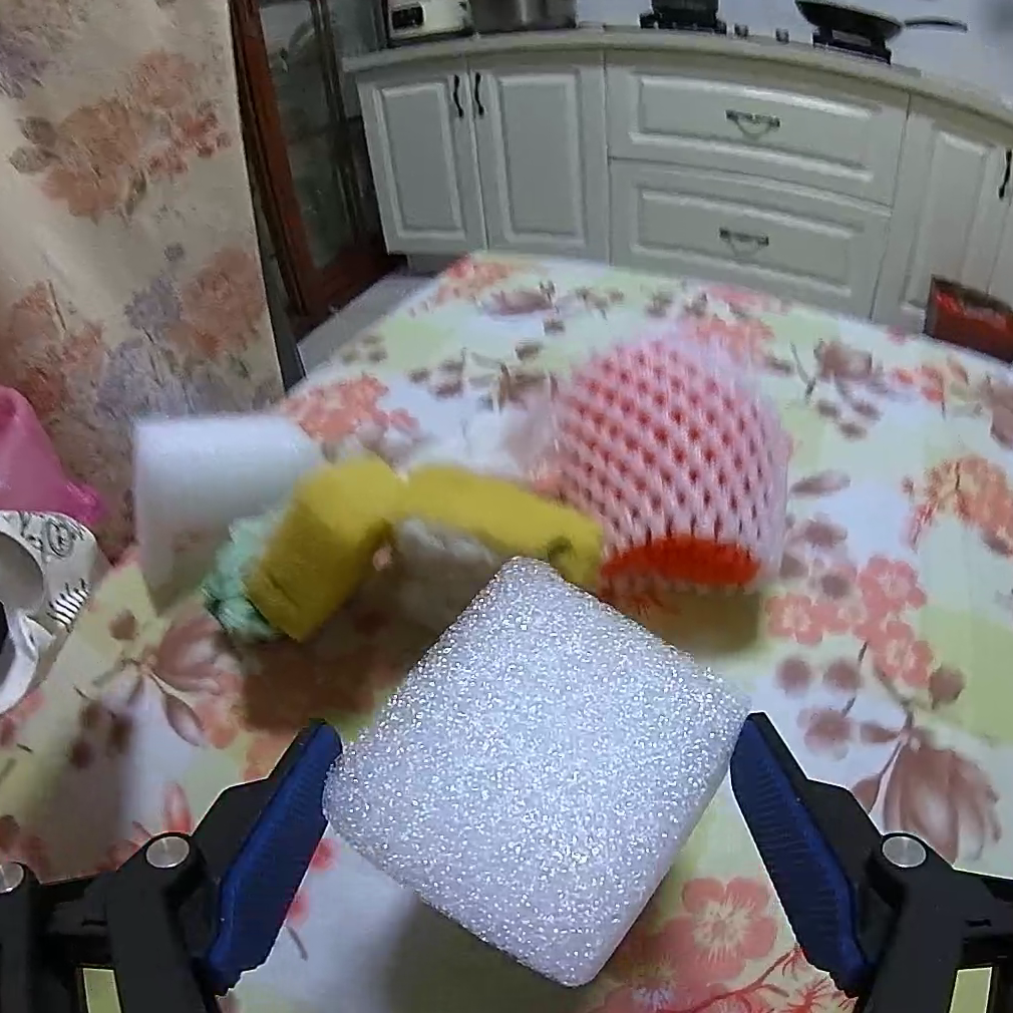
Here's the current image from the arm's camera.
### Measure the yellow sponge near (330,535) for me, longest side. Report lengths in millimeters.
Somewhere around 62mm.

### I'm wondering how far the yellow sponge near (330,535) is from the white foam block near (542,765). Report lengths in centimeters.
They're about 9.8cm apart.

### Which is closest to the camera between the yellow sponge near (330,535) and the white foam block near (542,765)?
The white foam block, I think.

